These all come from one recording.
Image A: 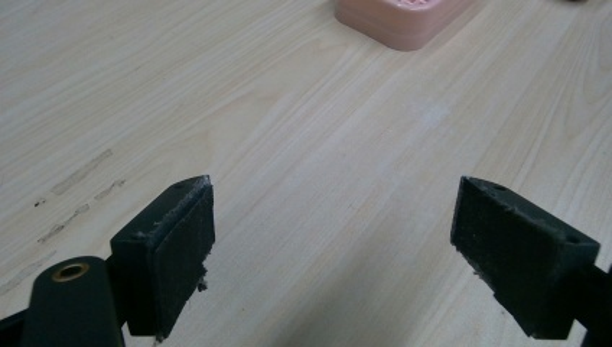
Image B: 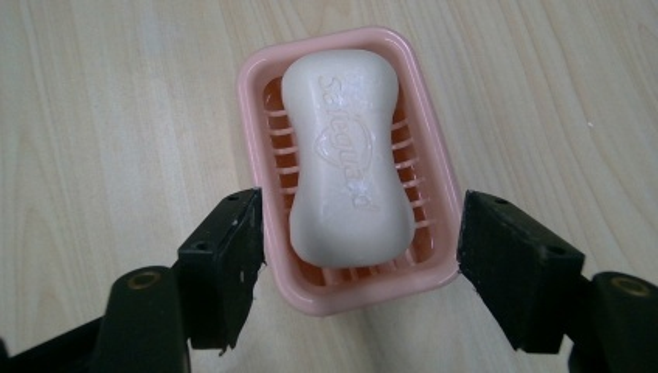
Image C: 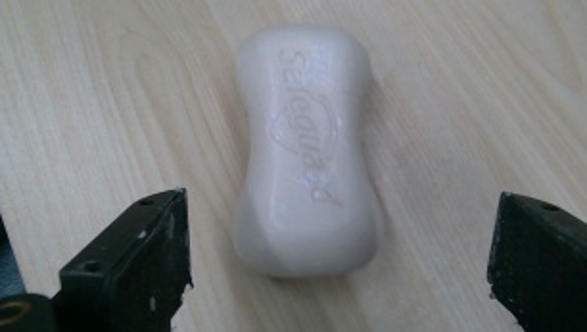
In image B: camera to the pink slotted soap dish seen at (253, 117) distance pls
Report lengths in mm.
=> approx. 149 mm
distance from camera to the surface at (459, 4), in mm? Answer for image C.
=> approx. 192 mm
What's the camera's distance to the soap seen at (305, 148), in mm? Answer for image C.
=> approx. 140 mm
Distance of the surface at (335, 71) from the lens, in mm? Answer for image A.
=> approx. 239 mm
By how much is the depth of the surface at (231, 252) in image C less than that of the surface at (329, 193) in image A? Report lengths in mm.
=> 29 mm
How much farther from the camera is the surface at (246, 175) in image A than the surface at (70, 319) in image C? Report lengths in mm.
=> 128 mm
